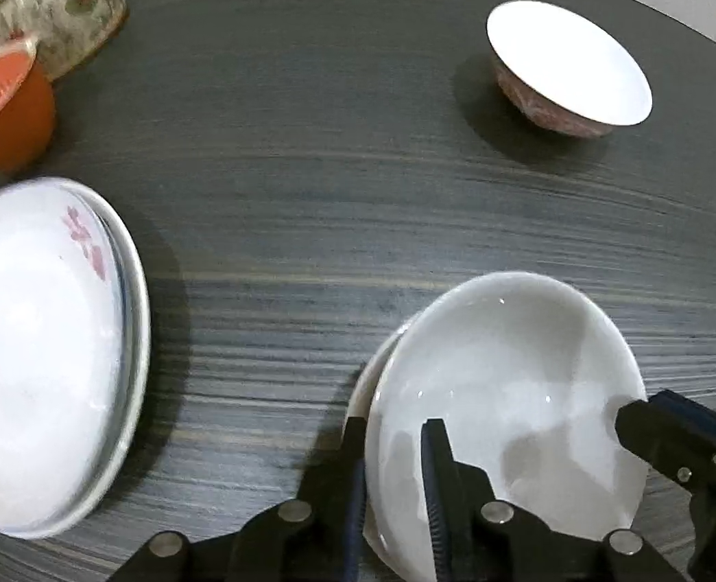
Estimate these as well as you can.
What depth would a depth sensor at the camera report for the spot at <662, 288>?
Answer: Around 8.3 inches.
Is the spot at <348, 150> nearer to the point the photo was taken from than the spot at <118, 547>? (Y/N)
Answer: N.
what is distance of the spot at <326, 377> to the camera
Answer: Around 7.4 inches.
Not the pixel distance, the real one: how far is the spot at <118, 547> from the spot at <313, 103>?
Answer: Around 10.6 inches.
